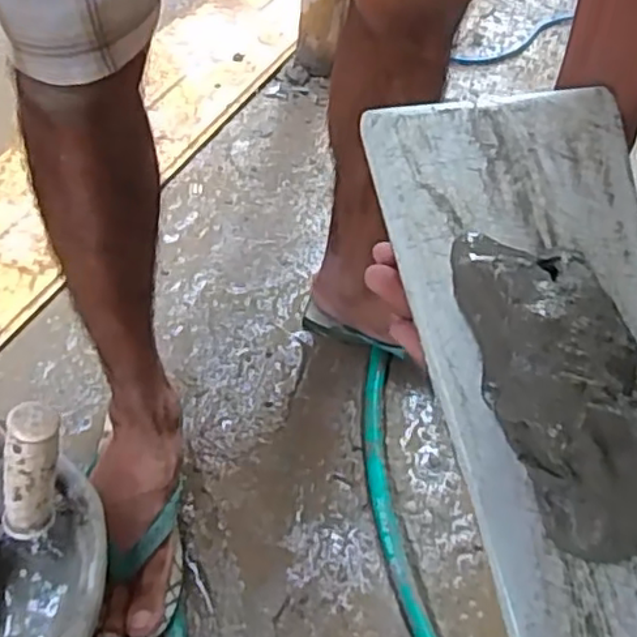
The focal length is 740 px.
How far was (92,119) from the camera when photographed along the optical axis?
1.591 feet

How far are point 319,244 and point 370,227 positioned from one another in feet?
0.813

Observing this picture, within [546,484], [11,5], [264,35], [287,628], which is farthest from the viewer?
[264,35]

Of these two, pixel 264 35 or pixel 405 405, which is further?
pixel 264 35

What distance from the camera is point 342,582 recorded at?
0.694 meters

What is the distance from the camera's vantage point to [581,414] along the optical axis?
0.223 metres

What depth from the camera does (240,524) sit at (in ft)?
2.361

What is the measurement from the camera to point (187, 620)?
658 millimetres

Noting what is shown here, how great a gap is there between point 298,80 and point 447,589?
79.8cm

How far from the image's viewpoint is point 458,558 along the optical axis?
28.16 inches

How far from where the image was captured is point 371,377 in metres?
0.824

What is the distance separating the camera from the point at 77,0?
16.41 inches

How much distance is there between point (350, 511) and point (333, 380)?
149 millimetres

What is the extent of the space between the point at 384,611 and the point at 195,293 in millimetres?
416

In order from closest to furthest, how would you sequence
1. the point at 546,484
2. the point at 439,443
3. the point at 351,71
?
the point at 546,484 < the point at 351,71 < the point at 439,443

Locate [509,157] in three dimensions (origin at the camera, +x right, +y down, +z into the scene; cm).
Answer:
(7.7, -6.5, 29.3)

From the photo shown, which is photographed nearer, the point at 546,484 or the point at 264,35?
the point at 546,484

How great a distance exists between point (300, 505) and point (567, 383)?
0.534 metres

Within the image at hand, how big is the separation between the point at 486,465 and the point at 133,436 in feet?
1.574

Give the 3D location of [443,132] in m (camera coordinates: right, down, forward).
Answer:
(0.051, -0.077, 0.298)

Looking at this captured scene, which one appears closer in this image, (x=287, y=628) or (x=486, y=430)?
(x=486, y=430)

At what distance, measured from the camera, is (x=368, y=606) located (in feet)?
2.240

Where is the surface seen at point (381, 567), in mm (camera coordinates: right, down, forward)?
(59, 228, 702)
